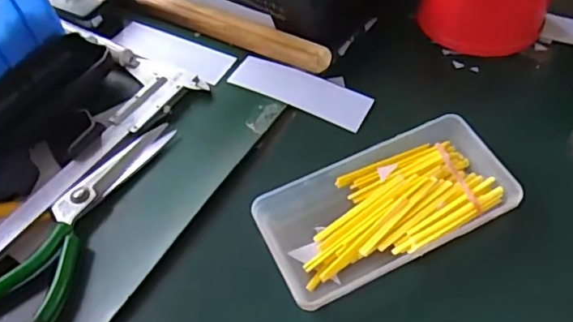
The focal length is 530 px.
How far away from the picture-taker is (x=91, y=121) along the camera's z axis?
39.2cm

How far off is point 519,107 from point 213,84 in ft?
0.764

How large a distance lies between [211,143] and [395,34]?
0.184m

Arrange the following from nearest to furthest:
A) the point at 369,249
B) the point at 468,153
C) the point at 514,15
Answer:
the point at 369,249 < the point at 468,153 < the point at 514,15

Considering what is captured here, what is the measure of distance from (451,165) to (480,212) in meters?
0.037

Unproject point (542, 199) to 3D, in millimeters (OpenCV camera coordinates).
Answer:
(162, 24, 326)

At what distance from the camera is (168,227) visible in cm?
34.6

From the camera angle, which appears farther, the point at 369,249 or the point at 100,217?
the point at 100,217

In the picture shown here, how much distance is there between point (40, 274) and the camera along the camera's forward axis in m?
0.335

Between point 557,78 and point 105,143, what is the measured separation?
0.339 metres

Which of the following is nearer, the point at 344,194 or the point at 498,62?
the point at 344,194

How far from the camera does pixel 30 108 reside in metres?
0.412

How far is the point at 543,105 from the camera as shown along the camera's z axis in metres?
0.382

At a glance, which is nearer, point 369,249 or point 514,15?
point 369,249

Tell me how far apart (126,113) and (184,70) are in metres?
0.059

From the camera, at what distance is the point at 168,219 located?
1.148 feet

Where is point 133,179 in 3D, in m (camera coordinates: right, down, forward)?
(-0.104, 0.013, 0.373)

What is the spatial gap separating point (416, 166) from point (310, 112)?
3.62 inches

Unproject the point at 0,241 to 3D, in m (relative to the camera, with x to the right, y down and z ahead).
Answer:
(-0.177, 0.050, 0.345)

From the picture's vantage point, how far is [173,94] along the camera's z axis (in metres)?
0.411

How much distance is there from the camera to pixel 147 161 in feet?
1.243

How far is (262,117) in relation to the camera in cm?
39.4

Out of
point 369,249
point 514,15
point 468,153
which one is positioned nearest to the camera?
point 369,249
